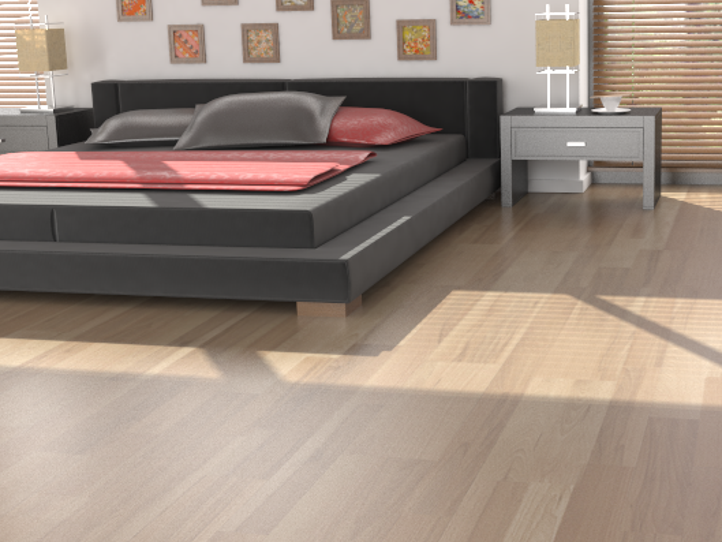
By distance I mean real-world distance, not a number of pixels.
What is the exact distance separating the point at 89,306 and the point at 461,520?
2.10 meters

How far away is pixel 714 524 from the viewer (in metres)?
2.20

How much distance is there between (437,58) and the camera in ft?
19.5

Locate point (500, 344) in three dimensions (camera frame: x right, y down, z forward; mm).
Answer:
(393, 208, 3397)

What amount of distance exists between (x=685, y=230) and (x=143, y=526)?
3140 millimetres

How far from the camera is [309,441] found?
108 inches

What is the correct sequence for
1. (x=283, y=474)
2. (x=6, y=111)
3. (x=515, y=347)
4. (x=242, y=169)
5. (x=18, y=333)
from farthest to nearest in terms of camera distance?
(x=6, y=111)
(x=242, y=169)
(x=18, y=333)
(x=515, y=347)
(x=283, y=474)

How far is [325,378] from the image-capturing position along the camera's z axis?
317 centimetres

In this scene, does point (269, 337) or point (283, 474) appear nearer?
point (283, 474)

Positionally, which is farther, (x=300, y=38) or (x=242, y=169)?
(x=300, y=38)

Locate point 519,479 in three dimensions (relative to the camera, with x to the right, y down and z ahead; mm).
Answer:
(323, 425, 2455)

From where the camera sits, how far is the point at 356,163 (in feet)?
15.5

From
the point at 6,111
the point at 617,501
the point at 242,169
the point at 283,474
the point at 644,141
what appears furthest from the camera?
the point at 6,111

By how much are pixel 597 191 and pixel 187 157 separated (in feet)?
6.74

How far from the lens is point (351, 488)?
246cm

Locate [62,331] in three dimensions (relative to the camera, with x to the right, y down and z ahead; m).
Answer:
(-0.90, 0.18, 3.76)

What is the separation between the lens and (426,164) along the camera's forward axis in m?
5.13

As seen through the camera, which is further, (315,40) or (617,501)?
(315,40)

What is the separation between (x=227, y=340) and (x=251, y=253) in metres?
0.38

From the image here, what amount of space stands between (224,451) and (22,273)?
162 cm

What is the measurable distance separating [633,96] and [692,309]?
2517mm

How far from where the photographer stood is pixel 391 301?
3.94m

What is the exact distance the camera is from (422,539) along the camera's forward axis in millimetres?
2212
